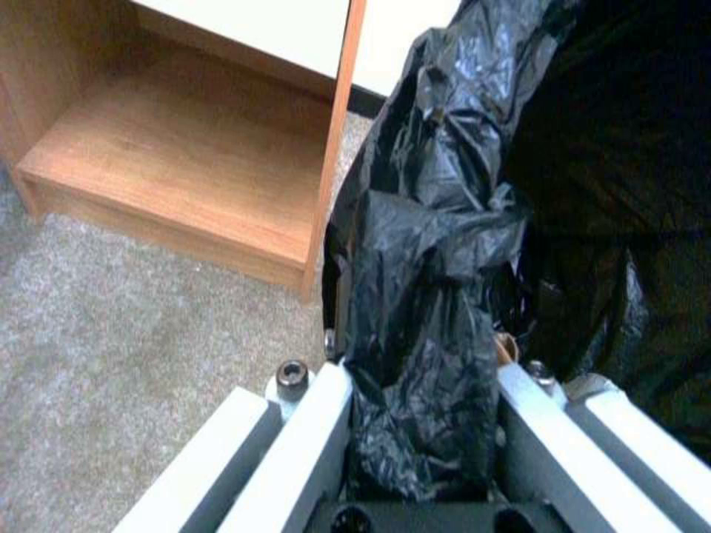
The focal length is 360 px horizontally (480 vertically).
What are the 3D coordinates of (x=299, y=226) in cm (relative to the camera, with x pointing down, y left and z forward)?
(-4.2, 7.8, 51.8)

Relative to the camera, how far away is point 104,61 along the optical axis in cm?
56.6

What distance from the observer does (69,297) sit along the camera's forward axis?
1.522 feet

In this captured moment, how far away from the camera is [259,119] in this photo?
23.92 inches

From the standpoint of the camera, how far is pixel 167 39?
2.137 ft

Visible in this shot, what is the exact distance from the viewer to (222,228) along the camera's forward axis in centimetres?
48.5

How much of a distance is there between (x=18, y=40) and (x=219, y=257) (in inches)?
11.32

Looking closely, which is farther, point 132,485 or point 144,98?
point 144,98

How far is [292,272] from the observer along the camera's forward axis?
523 millimetres

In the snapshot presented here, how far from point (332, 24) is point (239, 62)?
17.40 inches

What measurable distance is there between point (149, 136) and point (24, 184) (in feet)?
0.509

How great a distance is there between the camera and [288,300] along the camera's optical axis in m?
0.537

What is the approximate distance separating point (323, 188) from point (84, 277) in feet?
1.106

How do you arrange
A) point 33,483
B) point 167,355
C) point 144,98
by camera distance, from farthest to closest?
point 144,98 → point 167,355 → point 33,483

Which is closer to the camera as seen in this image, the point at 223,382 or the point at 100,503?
the point at 100,503

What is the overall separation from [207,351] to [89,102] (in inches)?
13.06

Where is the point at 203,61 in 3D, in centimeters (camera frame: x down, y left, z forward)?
(-27.4, 26.9, 64.6)

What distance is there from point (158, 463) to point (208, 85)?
0.451 metres

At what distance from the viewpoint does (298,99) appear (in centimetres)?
65.8

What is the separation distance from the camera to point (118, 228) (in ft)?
1.695

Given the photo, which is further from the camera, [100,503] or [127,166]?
[127,166]

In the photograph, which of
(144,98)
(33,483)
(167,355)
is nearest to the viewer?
(33,483)

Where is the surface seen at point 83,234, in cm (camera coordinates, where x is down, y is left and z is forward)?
(-3.3, 38.0, 50.8)
